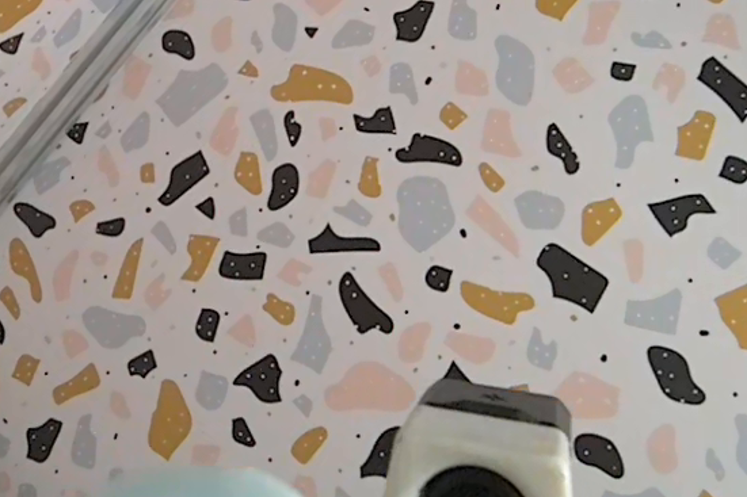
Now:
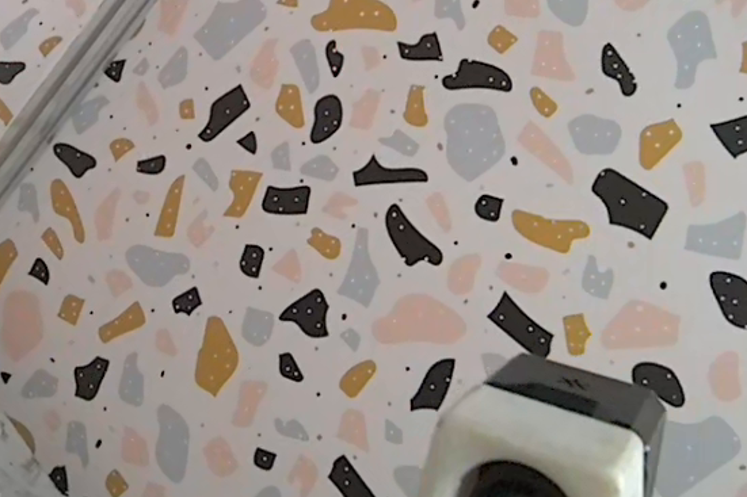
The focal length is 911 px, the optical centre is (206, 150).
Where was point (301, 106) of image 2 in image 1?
[259, 173]
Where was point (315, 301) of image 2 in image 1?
[268, 366]
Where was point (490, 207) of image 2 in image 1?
[439, 278]
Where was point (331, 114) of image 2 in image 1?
[288, 182]
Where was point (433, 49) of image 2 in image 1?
[387, 122]
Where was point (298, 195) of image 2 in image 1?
[255, 261]
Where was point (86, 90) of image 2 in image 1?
[48, 151]
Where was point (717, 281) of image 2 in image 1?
[655, 355]
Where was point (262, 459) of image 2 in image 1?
out of view
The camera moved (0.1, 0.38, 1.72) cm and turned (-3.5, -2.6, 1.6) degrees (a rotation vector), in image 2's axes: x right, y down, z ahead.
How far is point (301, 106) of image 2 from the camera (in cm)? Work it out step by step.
In image 1: (259, 173)
Lens distortion: small
With the camera's turn undone = (259, 173) rotated by (3.5, 2.6, -1.6) degrees = (300, 115)
Shift in y = 115 - 106 = 9 px, too small to triangulate
Depth by eye: about 82.4 cm
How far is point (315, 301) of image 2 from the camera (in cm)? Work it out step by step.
In image 1: (268, 366)
Lens distortion: small, but non-square pixels can throw off triangulation
Depth by eye: about 79.0 cm
